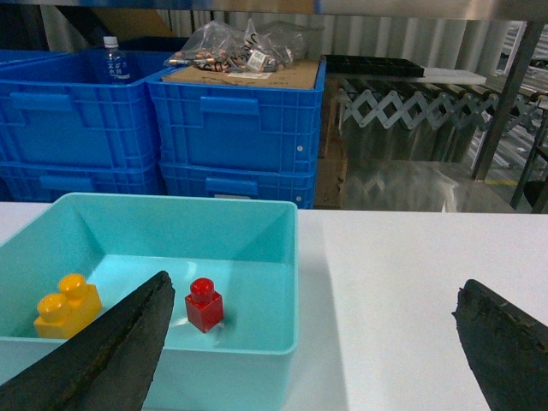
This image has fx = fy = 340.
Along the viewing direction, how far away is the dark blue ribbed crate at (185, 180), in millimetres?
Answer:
698 millimetres
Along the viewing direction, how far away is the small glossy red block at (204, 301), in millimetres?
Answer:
375 millimetres
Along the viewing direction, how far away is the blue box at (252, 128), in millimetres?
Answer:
630 millimetres
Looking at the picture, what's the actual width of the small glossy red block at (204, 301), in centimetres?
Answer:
3.8 centimetres
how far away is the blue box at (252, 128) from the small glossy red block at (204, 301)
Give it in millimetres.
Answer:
360 millimetres
